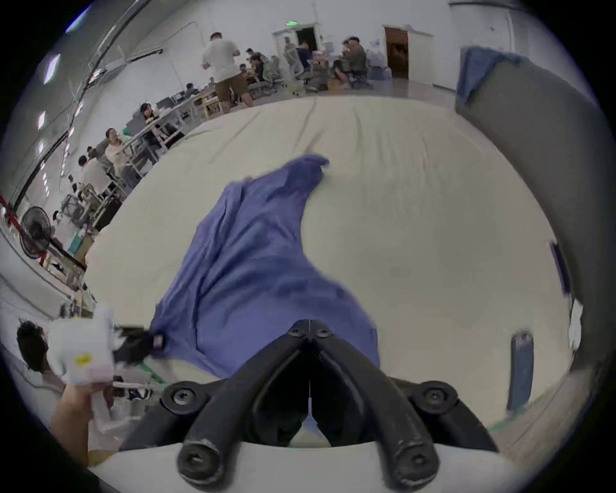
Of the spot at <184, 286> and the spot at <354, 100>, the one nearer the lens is the spot at <184, 286>.
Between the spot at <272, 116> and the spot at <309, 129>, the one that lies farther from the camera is the spot at <272, 116>.
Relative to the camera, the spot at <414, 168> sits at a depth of 402mm.
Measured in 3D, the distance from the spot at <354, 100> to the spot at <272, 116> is 470mm.
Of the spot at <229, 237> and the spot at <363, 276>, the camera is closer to the spot at <363, 276>.
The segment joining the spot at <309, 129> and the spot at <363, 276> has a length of 587mm.
